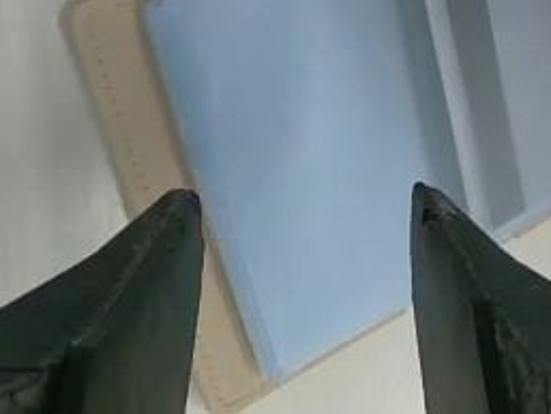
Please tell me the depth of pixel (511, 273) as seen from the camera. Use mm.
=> It's about 103 millimeters away.
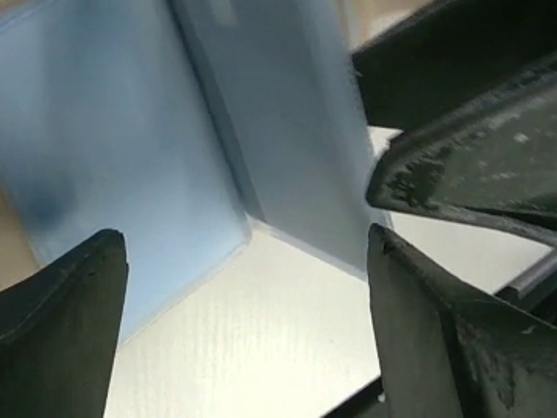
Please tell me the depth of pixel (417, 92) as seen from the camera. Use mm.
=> It's about 141 millimeters away.
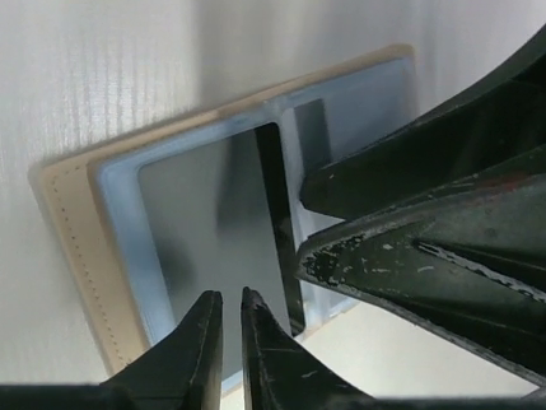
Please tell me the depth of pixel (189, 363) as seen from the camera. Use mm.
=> It's about 87 millimeters away.
